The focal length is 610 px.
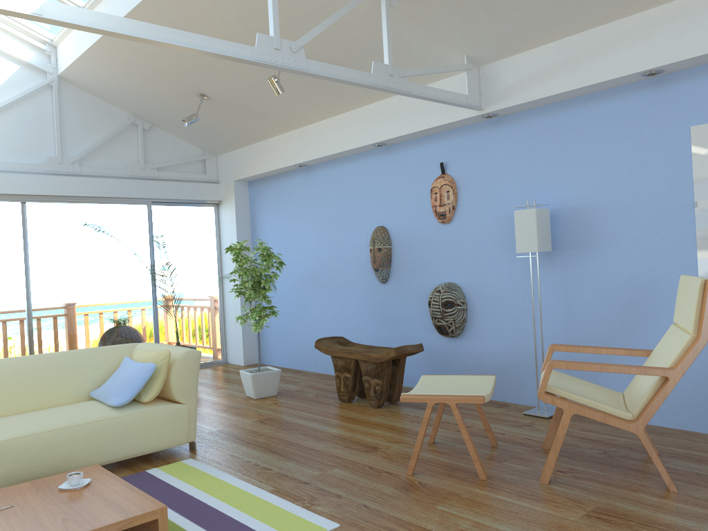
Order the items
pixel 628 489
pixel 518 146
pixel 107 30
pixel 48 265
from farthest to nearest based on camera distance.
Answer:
pixel 48 265
pixel 518 146
pixel 628 489
pixel 107 30

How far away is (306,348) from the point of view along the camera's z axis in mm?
6666

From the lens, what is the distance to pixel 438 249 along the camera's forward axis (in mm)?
5212

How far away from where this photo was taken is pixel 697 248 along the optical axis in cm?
368

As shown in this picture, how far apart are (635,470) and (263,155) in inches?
194

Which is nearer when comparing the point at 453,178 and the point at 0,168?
the point at 453,178

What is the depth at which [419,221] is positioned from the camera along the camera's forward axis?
535 centimetres

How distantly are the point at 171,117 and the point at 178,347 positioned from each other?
11.6ft

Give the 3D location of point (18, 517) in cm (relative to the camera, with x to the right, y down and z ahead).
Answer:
(-132, 99, 241)

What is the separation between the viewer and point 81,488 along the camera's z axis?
8.89ft

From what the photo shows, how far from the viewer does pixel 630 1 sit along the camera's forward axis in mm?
3613

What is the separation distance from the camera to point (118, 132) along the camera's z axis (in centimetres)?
679

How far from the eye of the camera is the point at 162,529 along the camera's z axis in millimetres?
2438

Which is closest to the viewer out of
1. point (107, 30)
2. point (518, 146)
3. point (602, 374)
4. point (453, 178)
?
point (107, 30)

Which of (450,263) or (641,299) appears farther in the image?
(450,263)

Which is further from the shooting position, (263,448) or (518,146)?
(518,146)

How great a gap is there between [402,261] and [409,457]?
2295 millimetres

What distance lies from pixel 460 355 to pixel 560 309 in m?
1.01

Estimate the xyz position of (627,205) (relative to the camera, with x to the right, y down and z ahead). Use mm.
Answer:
(1780, -389, 3991)

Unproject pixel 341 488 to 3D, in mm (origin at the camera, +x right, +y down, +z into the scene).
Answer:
(-65, 1134, 3118)

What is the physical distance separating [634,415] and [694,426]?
1.11m

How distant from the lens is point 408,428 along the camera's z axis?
164 inches

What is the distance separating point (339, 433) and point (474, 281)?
1675 millimetres
